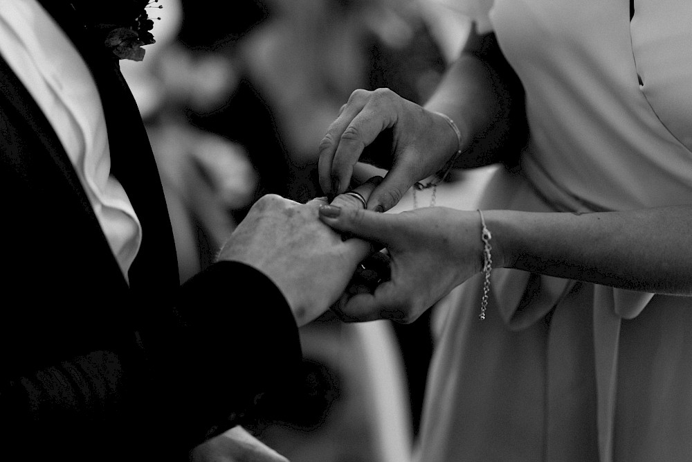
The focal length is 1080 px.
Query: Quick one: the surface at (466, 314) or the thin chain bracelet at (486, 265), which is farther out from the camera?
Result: It would be the surface at (466, 314).
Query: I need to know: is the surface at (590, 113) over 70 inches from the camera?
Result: No
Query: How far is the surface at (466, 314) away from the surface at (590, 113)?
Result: The distance is about 25.4 centimetres.
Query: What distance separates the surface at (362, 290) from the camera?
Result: The camera is 94.5 centimetres from the surface at (362, 290).
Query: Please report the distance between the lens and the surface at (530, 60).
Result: It's about 102.2 centimetres away.
